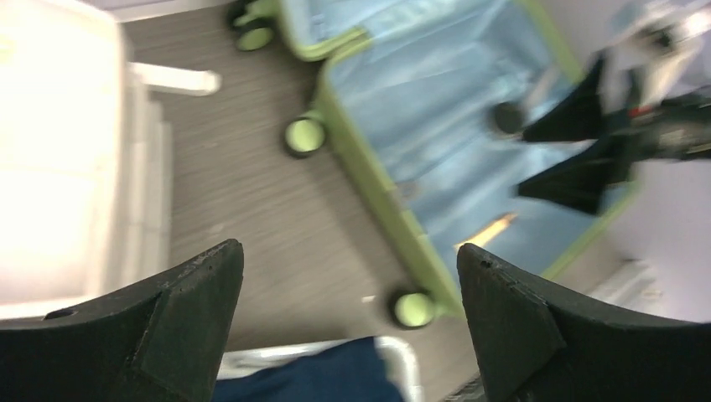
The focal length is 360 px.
how far is the luggage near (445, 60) from the camera along each axis (x right, y up, z backward)? give three numbers in centimeters. -> (16.6, 26.2, -66.3)
In the camera's frame, with x right, y up, z backward, what is the (x, y, z) position of the wheel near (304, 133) in centimeters? -> (-7.1, 9.9, -51.4)
